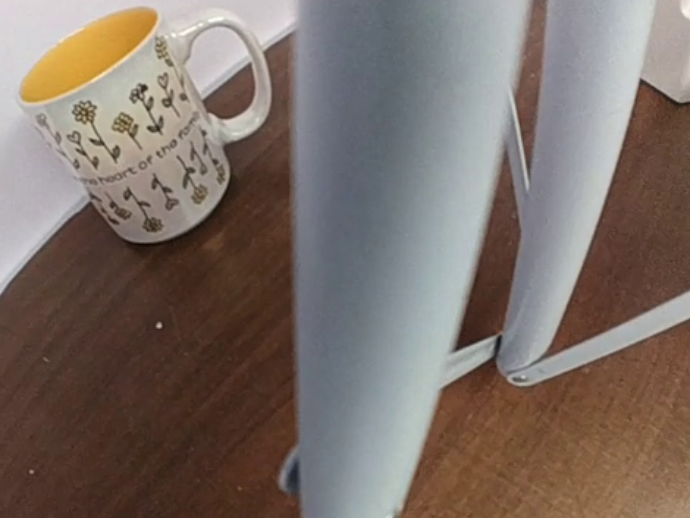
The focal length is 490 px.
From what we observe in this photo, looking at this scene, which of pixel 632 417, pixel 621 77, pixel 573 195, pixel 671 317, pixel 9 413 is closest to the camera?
pixel 621 77

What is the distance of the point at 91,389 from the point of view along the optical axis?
238 millimetres

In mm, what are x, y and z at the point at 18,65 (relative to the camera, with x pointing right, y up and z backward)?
(-218, 136, -268)

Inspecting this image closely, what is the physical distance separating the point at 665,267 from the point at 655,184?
0.062 metres

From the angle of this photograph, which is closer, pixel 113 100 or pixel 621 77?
pixel 621 77

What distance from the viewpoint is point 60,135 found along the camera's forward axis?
0.210 meters

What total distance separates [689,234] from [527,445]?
15.9 cm

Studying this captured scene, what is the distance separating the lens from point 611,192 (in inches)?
10.22

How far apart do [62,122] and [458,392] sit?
222 millimetres

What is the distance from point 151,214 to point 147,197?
1.3 cm

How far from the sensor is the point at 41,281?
0.293 m

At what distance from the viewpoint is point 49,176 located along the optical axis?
31.5 cm

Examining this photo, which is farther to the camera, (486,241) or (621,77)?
(486,241)

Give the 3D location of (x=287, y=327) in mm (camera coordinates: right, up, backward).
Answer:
(-29, -34, -242)

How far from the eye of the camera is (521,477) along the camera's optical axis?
0.598ft

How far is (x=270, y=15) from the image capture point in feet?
1.385

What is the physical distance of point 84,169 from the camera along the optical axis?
229mm

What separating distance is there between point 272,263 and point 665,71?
30.8 cm

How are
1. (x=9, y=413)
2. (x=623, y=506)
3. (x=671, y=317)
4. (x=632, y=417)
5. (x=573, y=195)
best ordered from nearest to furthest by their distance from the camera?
(x=573, y=195)
(x=623, y=506)
(x=632, y=417)
(x=671, y=317)
(x=9, y=413)

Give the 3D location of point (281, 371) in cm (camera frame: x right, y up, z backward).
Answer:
(-3.0, -5.3, -22.9)

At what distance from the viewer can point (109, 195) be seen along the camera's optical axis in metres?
0.247
